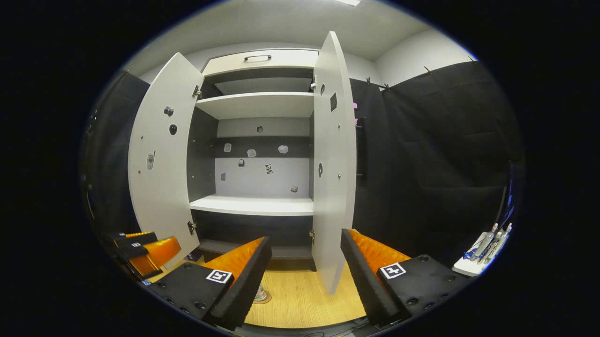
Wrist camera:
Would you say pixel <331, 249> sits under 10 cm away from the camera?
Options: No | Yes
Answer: No
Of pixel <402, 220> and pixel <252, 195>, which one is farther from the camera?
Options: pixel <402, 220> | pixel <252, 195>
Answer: pixel <402, 220>
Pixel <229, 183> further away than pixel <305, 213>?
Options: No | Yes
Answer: Yes
